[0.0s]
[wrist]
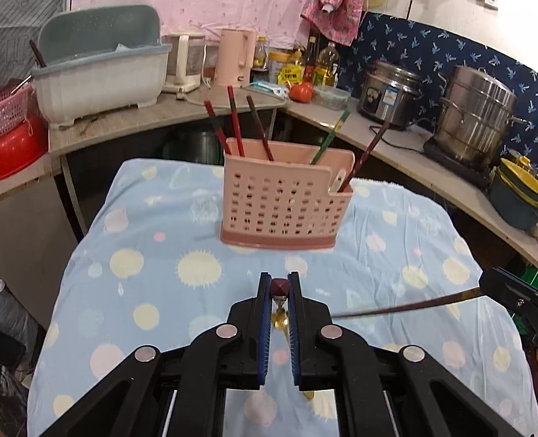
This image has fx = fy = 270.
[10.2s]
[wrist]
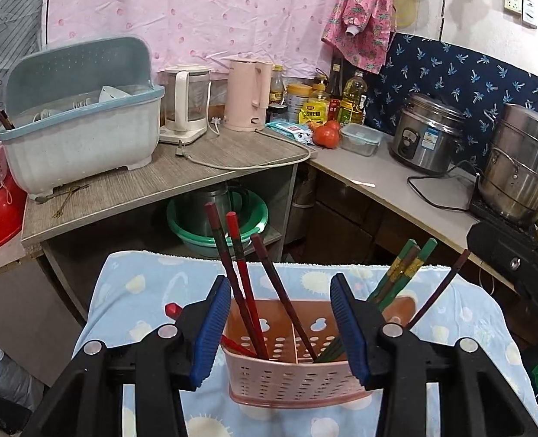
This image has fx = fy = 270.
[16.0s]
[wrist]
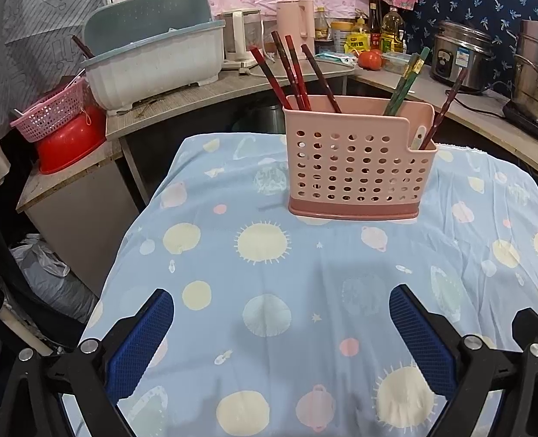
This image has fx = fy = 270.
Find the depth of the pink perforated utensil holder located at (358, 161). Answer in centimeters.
28.6 centimeters.

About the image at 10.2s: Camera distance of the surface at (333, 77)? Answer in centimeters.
102.6 centimeters.

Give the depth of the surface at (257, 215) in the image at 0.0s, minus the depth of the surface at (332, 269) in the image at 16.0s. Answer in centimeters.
8.5 centimeters.

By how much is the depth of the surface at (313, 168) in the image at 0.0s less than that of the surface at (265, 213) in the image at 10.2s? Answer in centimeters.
56.5 centimeters.

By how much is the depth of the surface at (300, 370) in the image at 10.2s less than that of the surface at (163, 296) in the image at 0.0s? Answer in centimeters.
12.5 centimeters.

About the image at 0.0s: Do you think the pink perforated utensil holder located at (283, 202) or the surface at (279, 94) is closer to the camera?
The pink perforated utensil holder located at (283, 202).

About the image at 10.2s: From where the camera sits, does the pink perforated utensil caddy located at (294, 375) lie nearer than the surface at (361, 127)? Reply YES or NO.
YES.

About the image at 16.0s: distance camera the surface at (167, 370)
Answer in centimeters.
21.4 centimeters.

